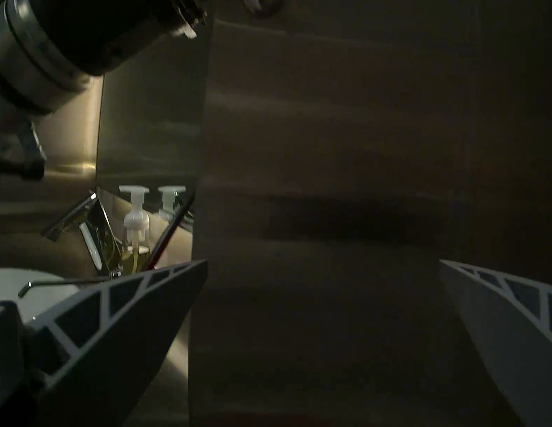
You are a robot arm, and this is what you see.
From the viewpoint of this photo, the spot at pixel x=147, y=416 is 36.7 cm away.
The actual distance between the spot at pixel x=96, y=7 and the spot at pixel x=147, y=416 is close to 38.6 cm.
Looking at the spot at pixel x=109, y=322 and the spot at pixel x=96, y=7, what sits nearer the lens is the spot at pixel x=109, y=322.
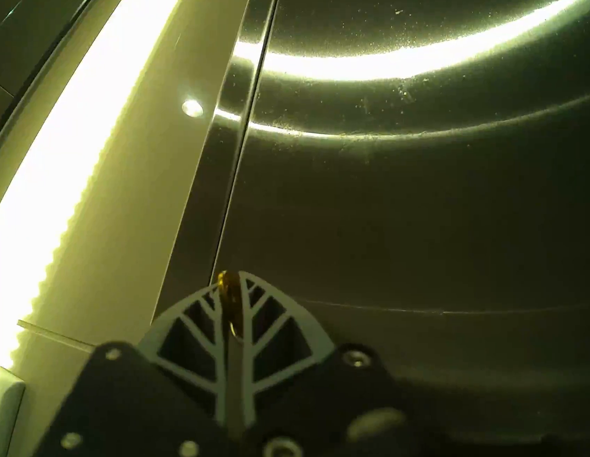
From the viewpoint of this photo, the spot at pixel x=379, y=451 is 5.5 cm away.
The actual distance between the spot at pixel x=22, y=371 and the key at x=225, y=289 is close to 16.0 cm.
Looking at the key at x=225, y=289 and the spot at pixel x=22, y=371, what sits nearer the lens is the key at x=225, y=289.
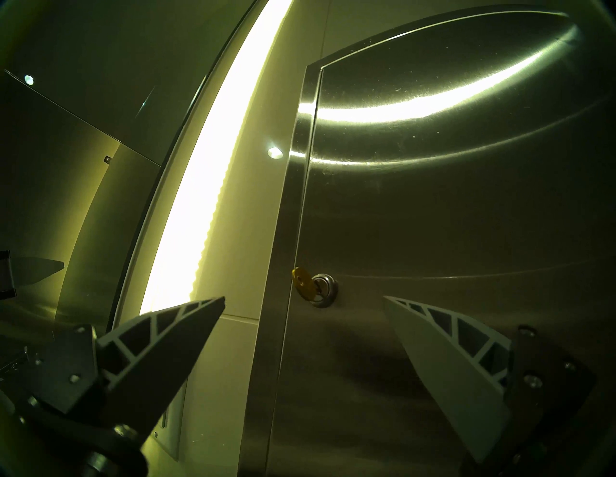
From the viewpoint of this photo, the spot at pixel x=218, y=97 is 32.4 cm away.
The actual distance between the round lock at x=324, y=289 and the spot at pixel x=336, y=13 is close to 42.2 cm.
Looking at the spot at pixel x=456, y=300 and the spot at pixel x=401, y=273, what sits nearer the lens is the spot at pixel x=456, y=300.
